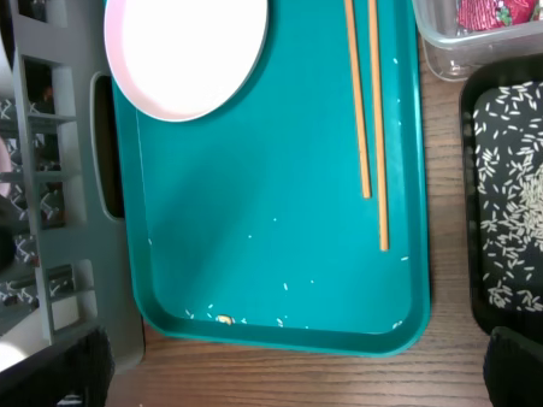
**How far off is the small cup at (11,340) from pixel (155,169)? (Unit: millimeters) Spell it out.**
two hundred nine millimetres

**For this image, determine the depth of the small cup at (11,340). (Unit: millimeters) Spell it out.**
three hundred eighty millimetres

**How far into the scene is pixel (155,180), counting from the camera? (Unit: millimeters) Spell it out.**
four hundred nineteen millimetres

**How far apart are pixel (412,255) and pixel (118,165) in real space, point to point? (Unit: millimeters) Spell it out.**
three hundred thirteen millimetres

